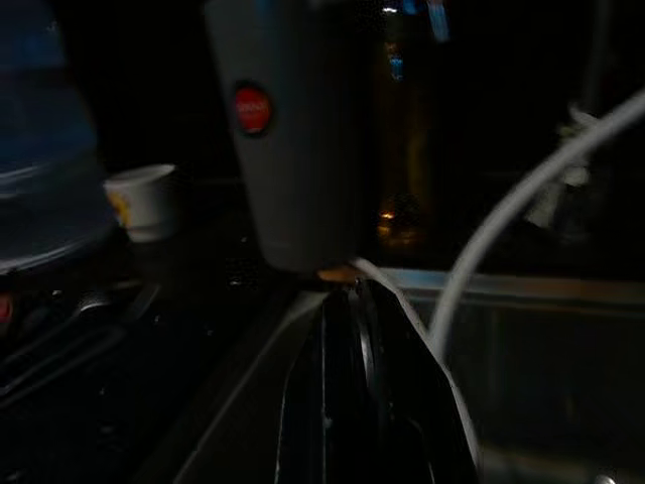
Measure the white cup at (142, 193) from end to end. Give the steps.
Actual span ≈ 9.9 cm
Opposite edges: (138, 169), (152, 240)
Span in pixels = √((152 − 138)² + (240 − 169)²) = 72 px
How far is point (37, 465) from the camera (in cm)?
23.0
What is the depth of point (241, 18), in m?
0.311
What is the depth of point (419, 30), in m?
0.341
